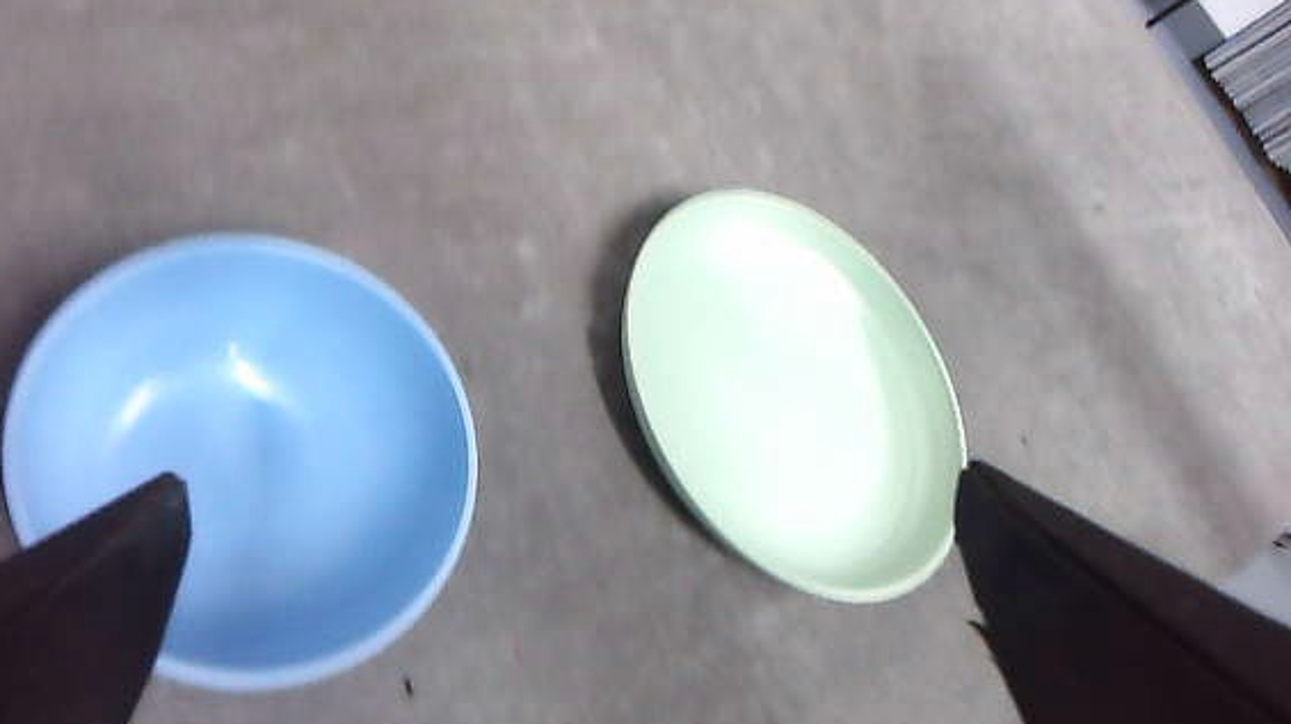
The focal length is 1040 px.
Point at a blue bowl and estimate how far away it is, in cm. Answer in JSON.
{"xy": [247, 366], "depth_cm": 36.3}
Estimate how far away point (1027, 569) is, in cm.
10.3
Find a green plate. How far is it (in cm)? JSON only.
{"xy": [784, 371], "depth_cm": 51.2}
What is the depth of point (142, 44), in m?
0.412
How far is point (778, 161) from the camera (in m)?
0.594
